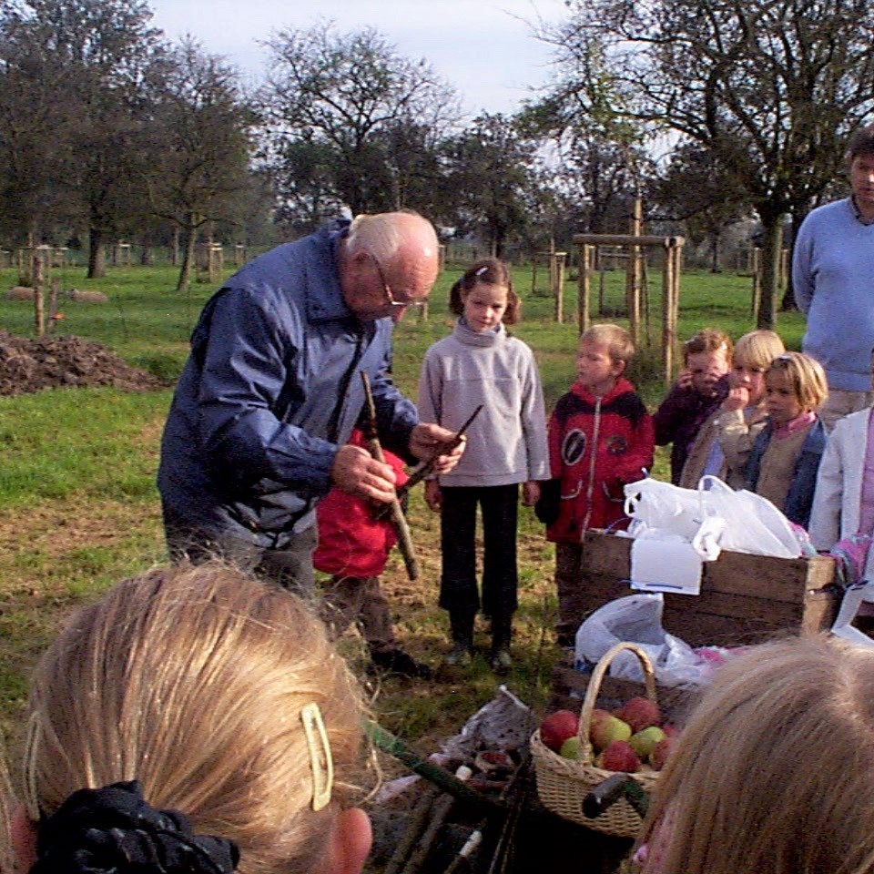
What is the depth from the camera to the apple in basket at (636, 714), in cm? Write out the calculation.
Edges: (618, 718), (658, 705)
Real size parallel to the image plane ≈ 11.2 cm
Size in pixels = sqrt((658 - 618)^2 + (718 - 705)^2) = 42 px
Focal length ≈ 1120 px
Distance from the camera = focal length * real size / size in pixels = 1120 * 11.2 / 42 = 298.7 cm
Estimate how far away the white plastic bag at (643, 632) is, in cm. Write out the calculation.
Edges: (573, 649), (710, 670)
Real size parallel to the image plane ≈ 41.8 cm
Size in pixels = sqrt((710 - 573)^2 + (670 - 649)^2) = 139 px
Distance from the camera = focal length * real size / size in pixels = 1120 * 41.8 / 139 = 336.8 cm
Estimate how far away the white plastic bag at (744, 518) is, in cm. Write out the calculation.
Edges: (696, 535), (808, 544)
Real size parallel to the image plane ≈ 35.5 cm
Size in pixels = sqrt((808 - 696)^2 + (544 - 535)^2) = 112 px
Distance from the camera = focal length * real size / size in pixels = 1120 * 35.5 / 112 = 355.0 cm
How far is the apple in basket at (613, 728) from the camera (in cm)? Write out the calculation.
Edges: (589, 731), (632, 731)
Real size parallel to the image plane ≈ 11.2 cm
Size in pixels = 632 - 589 = 43 px
Distance from the camera = focal length * real size / size in pixels = 1120 * 11.2 / 43 = 291.7 cm
